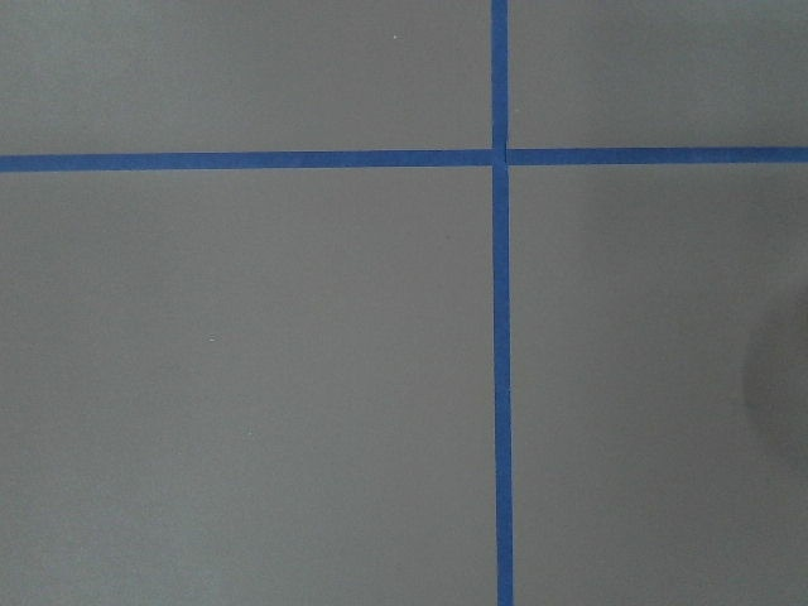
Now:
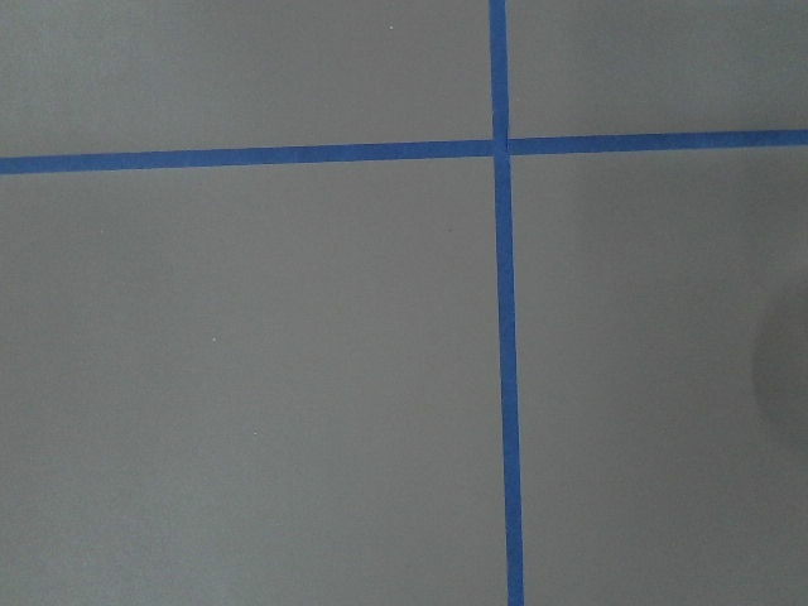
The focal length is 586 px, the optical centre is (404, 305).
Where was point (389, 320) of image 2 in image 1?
[386, 325]
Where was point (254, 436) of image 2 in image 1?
[250, 437]
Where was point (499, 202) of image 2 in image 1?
[497, 211]
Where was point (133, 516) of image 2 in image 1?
[127, 514]
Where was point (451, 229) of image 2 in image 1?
[449, 236]
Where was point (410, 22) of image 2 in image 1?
[414, 31]
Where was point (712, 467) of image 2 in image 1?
[702, 478]
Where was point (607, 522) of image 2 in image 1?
[598, 530]
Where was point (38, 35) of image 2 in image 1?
[46, 36]
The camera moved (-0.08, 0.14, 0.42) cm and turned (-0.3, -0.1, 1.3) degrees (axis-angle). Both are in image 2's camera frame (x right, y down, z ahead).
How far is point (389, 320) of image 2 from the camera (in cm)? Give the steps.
Match in image 1: (386, 325)
Lens distortion: small
Without the rotation = (386, 325) rotated by (0.3, 0.1, -1.3) degrees = (387, 322)
Parallax in x = 387 - 389 = -2 px, too small to triangulate
Depth by eye ≈ 35.8 cm
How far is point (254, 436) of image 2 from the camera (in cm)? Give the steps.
Match in image 1: (250, 437)
Lens distortion: small
Without the rotation = (250, 437) rotated by (0.3, 0.1, -1.3) degrees = (254, 437)
Parallax in y = 437 - 436 = 1 px, too small to triangulate
Depth by eye ≈ 36.1 cm
